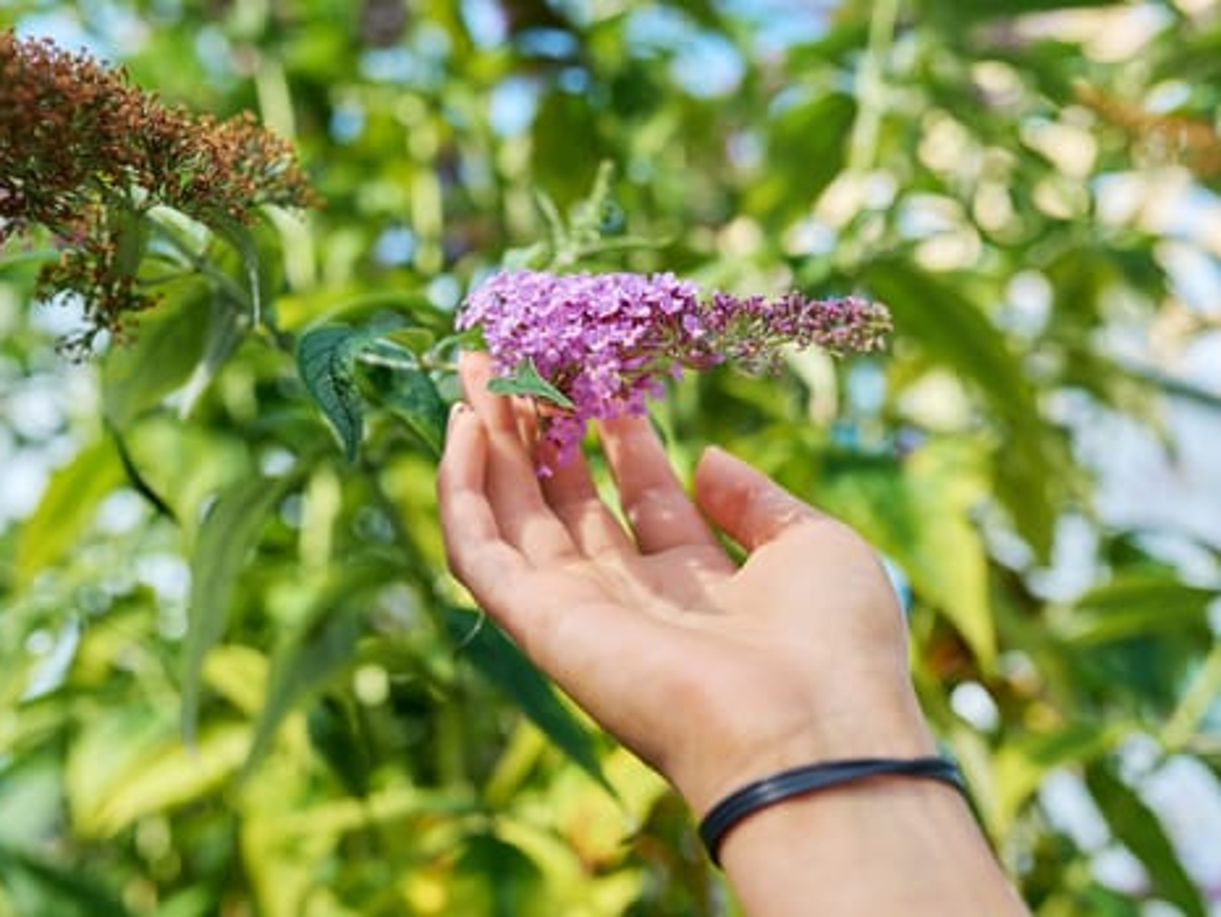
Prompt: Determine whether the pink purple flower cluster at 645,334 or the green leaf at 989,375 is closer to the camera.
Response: the pink purple flower cluster

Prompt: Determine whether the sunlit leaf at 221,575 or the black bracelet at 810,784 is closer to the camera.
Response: the black bracelet

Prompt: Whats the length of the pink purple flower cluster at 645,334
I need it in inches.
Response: 4.0 in

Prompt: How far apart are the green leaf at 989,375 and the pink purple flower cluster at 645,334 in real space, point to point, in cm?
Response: 33.6 cm

